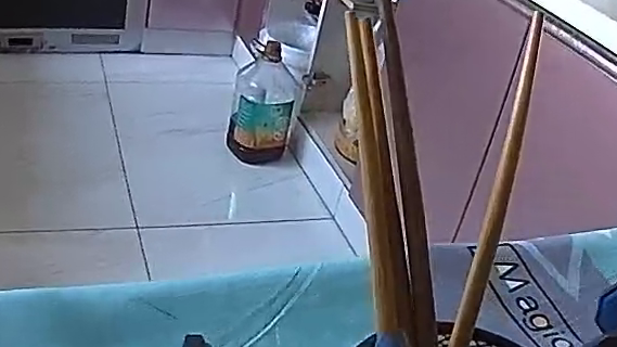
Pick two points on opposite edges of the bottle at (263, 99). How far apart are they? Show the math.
Actual size ~ 34.6 cm
Edge pixels: (253, 164), (274, 40)
Size in pixels = sqrt((274 - 253)**2 + (164 - 40)**2) = 126 px
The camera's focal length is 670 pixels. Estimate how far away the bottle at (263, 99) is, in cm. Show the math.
Depth = focal length * actual size / size in pixels = 670 * 34.6 / 126 = 184.0 cm
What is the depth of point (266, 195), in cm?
174.5
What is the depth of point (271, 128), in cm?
181.3
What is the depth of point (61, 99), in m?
1.967
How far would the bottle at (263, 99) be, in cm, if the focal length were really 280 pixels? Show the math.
Depth = focal length * actual size / size in pixels = 280 * 34.6 / 126 = 76.9 cm
